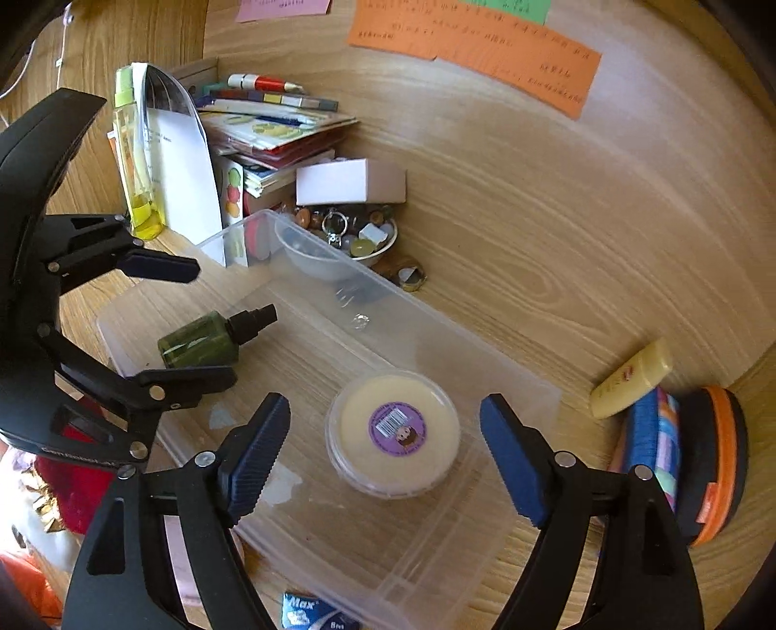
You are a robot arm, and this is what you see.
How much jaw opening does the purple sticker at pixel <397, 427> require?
Around 2.9 cm.

